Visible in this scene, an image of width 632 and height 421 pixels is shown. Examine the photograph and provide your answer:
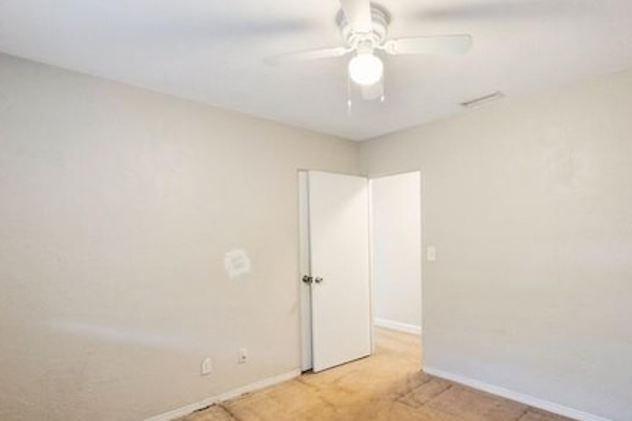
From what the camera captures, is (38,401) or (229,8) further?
(38,401)

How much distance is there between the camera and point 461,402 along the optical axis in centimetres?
268

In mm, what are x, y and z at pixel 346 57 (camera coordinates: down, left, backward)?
(-931, -217, -2279)

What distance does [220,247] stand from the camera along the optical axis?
3171mm

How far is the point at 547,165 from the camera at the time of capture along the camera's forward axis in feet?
8.38

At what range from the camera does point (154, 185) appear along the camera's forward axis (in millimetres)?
2900

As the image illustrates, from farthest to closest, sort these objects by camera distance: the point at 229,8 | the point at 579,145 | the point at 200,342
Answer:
the point at 200,342 → the point at 579,145 → the point at 229,8

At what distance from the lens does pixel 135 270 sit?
9.11 ft

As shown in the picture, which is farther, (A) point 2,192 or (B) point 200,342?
(B) point 200,342

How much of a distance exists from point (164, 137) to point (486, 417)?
322 cm

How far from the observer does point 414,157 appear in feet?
11.8

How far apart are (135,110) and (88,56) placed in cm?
46

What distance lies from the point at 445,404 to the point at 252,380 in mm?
1683

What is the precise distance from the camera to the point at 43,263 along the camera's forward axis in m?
2.47

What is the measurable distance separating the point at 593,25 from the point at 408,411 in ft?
9.14

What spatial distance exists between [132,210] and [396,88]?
211cm

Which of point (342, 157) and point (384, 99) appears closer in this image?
point (384, 99)

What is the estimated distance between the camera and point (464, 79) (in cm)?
248

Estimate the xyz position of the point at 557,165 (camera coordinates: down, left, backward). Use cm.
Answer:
(-34, -185, -249)

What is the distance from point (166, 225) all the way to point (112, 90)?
982mm

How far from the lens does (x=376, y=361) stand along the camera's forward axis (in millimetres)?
3759

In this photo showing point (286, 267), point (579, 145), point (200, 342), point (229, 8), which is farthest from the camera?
point (286, 267)

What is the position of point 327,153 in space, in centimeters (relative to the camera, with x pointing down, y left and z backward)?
(-60, -17, -391)
